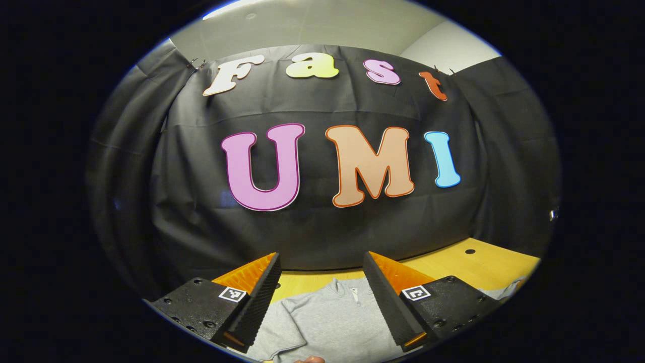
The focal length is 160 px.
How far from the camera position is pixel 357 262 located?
1.745 ft

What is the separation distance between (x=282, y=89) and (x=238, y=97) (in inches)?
7.71

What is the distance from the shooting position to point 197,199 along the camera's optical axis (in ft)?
1.583

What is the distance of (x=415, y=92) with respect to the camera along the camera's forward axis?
60.4cm

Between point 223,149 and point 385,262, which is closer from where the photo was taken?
point 385,262

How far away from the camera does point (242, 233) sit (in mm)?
516

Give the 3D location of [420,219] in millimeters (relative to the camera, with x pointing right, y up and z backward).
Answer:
(374, -153, -521)

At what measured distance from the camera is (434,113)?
0.585m

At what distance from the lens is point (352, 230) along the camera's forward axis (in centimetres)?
53.5

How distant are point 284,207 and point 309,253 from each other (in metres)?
0.211

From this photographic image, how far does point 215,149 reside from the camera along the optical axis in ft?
1.663

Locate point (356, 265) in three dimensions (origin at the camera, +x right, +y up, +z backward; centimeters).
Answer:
(12.8, -35.4, -53.3)

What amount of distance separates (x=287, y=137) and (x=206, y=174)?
34.9 centimetres

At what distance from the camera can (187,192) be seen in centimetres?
46.6

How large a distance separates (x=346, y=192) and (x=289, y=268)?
403 millimetres

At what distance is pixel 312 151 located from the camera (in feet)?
1.737

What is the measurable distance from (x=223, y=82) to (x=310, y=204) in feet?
2.534

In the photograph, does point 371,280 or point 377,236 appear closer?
point 371,280

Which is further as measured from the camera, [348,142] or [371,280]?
[348,142]

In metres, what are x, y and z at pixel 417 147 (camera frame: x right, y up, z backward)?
(0.387, 0.166, -0.556)

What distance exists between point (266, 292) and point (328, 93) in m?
0.697
